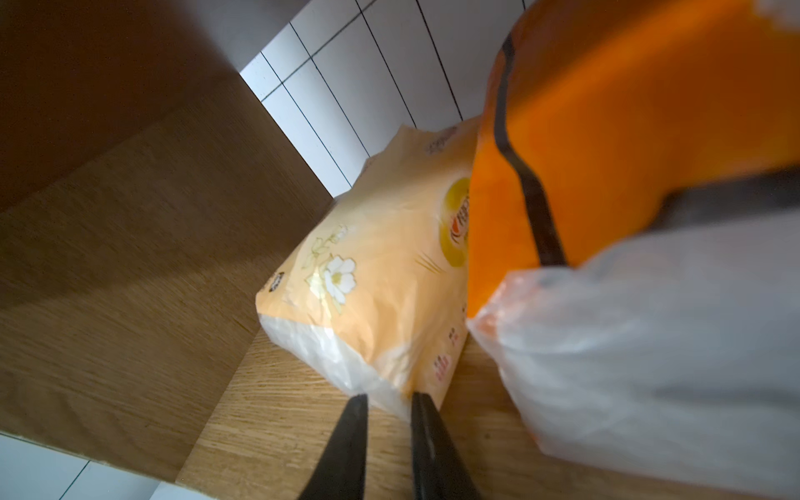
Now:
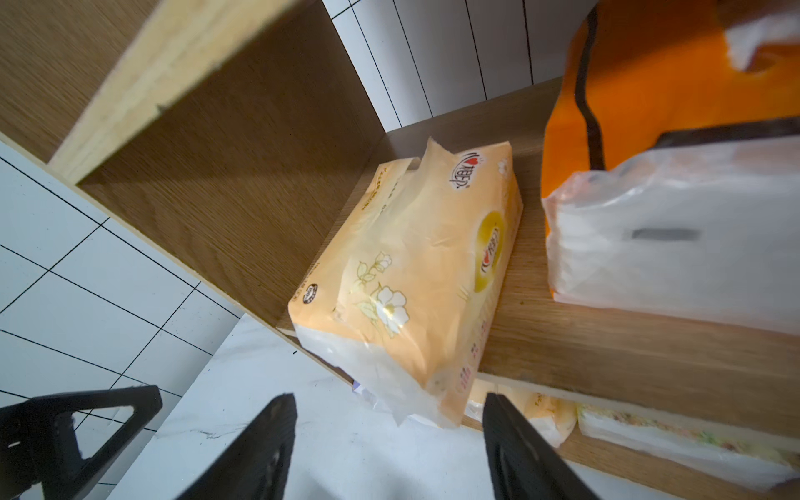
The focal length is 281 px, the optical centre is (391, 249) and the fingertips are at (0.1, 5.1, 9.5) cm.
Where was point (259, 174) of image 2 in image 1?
[149, 274]
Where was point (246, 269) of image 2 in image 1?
[121, 408]
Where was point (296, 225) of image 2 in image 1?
[210, 327]
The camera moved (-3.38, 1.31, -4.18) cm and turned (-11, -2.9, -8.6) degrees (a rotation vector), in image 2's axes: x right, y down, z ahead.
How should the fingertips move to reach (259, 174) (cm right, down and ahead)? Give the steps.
Match in image 1: (149, 274)
Lens distortion: small
Corrected for the turn = (149, 274) rotated by (11, 2.9, 8.6) degrees = (173, 186)
Disparity in x = 173 - 259 = -86 px
Pixels from centre = 173 - 391 = -218 px
Depth = (focal length * move right - pixels from centre * move ahead) / disparity = (281 * (-3.38) - (-218) * (-4.18)) / (-86) = (-949.78 - 911.24) / (-86) = -1861.02 / (-86) = 21.6 cm
Right of the camera ~ -10.2 cm
Down from the camera ~ -5.4 cm
From the fingertips = (right, down, depth) - fingertips = (-10.2, -5.4, 21.6) - (0.1, 5.1, 9.5) = (-10.3, -10.5, 12.1) cm
Is that point where the fingertips would close? no
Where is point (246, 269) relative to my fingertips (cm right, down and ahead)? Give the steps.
Match in image 1: (121, 408)
Lens distortion: small
Corrected for the turn = (121, 408) rotated by (11, 2.9, 8.6) degrees = (150, 303)
Disparity in x = 150 - 246 = -96 px
Pixels from centre = 150 - 391 = -241 px
Depth = (focal length * move right - pixels from centre * move ahead) / disparity = (281 * (-3.38) - (-241) * (-4.18)) / (-96) = (-949.78 - 1007.38) / (-96) = -1957.16 / (-96) = 20.4 cm
Right of the camera ~ -10.6 cm
Down from the camera ~ 1.3 cm
From the fingertips = (right, down, depth) - fingertips = (-10.6, 1.3, 20.4) - (0.1, 5.1, 9.5) = (-10.7, -3.8, 10.9) cm
Is that point where the fingertips would close? no
